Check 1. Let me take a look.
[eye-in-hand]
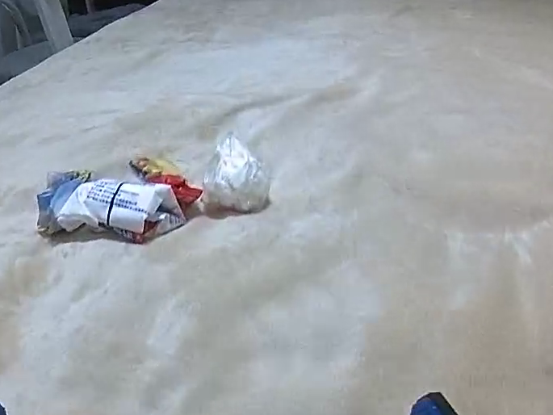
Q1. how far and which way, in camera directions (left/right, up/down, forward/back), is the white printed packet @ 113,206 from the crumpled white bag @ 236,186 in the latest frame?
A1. Left: 8.7 cm, then down: 1.4 cm, then back: 0.4 cm.

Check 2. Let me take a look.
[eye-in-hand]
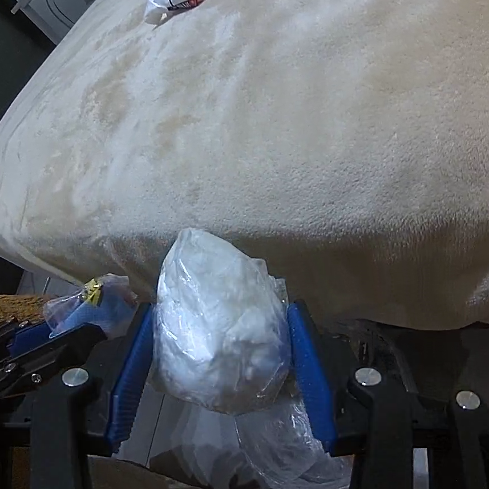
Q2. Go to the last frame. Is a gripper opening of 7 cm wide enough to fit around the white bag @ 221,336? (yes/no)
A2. Yes.

